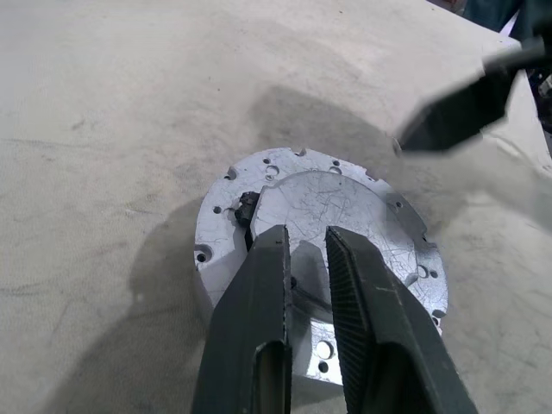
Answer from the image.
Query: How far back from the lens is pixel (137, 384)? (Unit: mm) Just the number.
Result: 99
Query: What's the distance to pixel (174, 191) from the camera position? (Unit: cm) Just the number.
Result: 14.2
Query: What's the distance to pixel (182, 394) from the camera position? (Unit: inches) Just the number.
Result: 4.0
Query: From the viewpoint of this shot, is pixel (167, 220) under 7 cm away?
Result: Nope.
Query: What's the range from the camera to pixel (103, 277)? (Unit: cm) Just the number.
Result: 11.5
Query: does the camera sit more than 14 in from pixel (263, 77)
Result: Nope.
